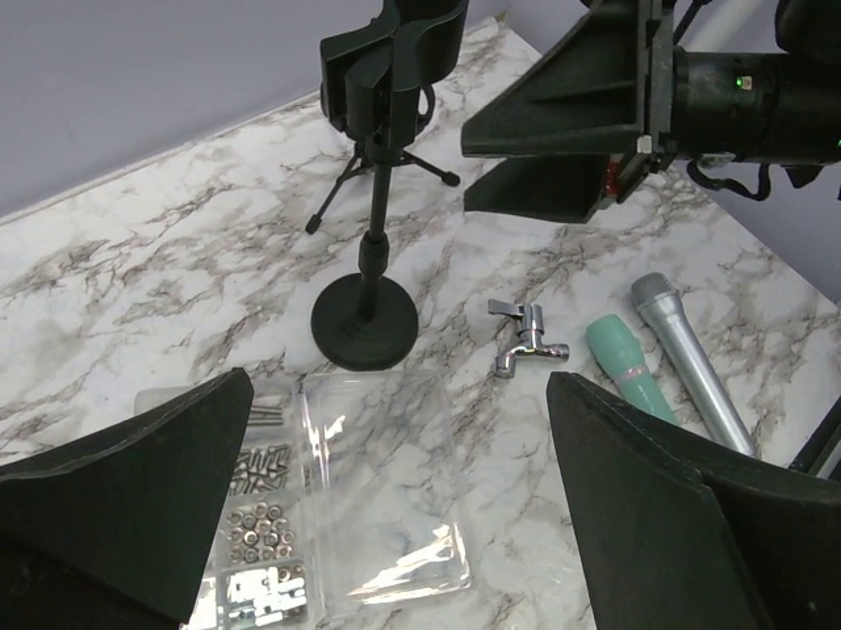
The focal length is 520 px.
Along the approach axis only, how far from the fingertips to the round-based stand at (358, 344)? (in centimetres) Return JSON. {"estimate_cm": 22.9}
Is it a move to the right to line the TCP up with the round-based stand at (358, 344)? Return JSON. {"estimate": false}
